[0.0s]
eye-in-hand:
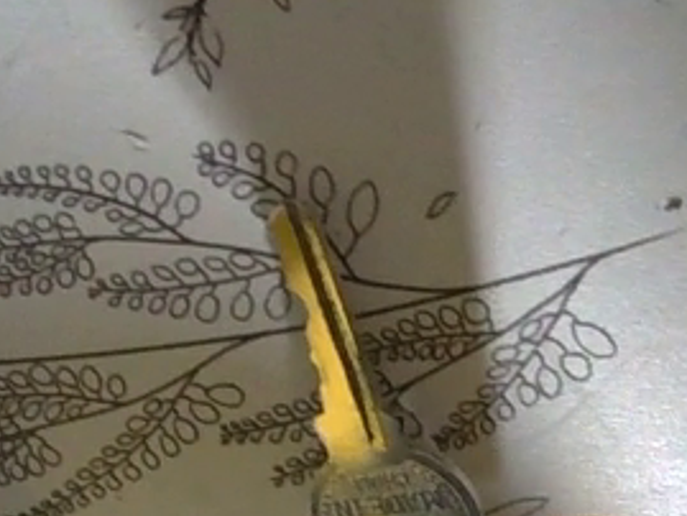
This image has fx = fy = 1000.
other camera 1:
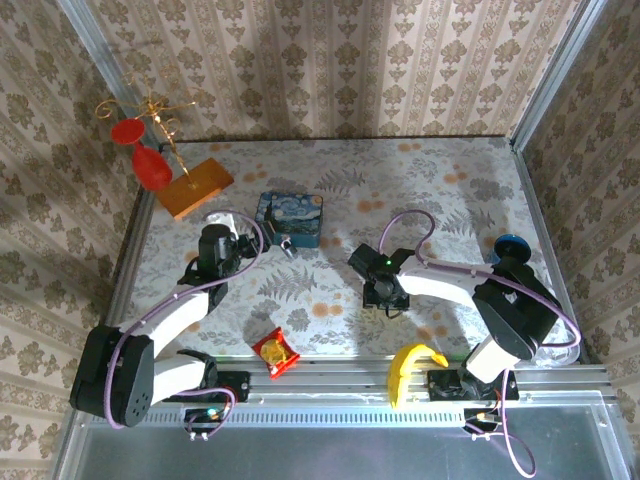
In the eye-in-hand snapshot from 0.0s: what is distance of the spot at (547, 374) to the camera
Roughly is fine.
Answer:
Approx. 10 centimeters.
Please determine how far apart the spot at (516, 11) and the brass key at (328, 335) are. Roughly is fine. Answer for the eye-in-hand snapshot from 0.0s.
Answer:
Approx. 3 centimeters.
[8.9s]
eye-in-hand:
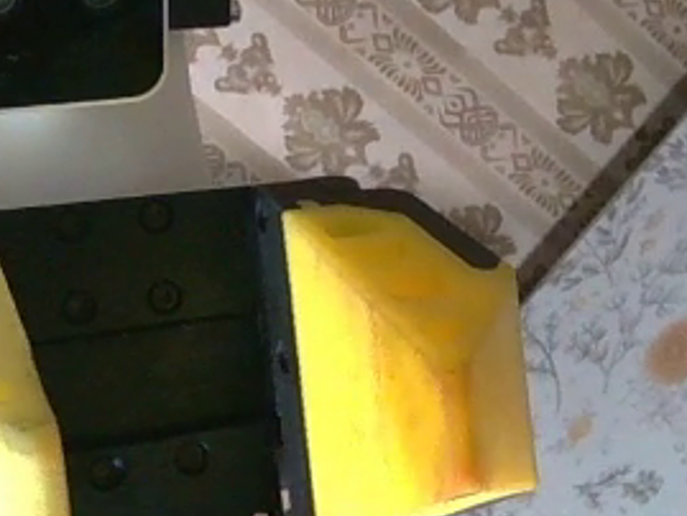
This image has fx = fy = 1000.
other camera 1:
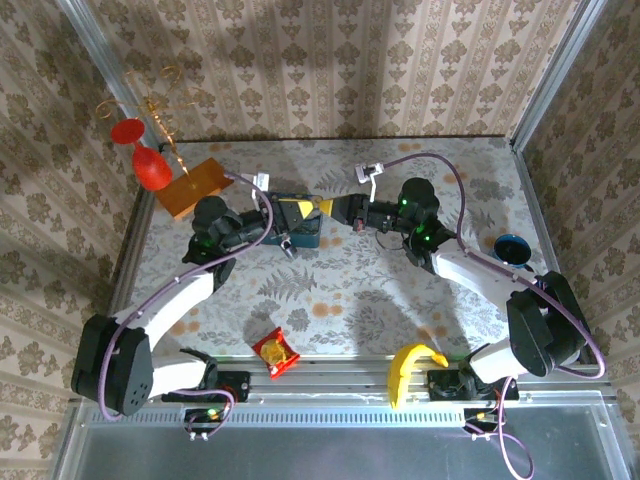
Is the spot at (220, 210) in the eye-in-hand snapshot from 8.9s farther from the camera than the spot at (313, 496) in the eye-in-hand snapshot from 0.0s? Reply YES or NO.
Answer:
YES.
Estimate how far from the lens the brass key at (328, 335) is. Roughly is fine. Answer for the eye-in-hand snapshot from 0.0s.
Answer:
Approx. 9 centimeters.
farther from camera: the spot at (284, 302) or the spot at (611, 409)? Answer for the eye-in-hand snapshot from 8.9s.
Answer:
The spot at (611, 409).
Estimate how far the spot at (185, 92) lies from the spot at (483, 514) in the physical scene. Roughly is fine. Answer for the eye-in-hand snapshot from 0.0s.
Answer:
Approx. 5 centimeters.
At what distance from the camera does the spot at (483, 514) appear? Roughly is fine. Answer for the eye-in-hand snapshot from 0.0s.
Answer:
Approx. 10 centimeters.
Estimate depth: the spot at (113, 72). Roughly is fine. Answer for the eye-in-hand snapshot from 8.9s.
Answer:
Approx. 18 centimeters.
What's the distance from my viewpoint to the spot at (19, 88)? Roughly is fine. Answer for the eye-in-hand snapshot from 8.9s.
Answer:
Approx. 18 centimeters.
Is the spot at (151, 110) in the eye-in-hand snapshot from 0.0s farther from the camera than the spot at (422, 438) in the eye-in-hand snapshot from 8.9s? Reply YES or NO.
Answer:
NO.
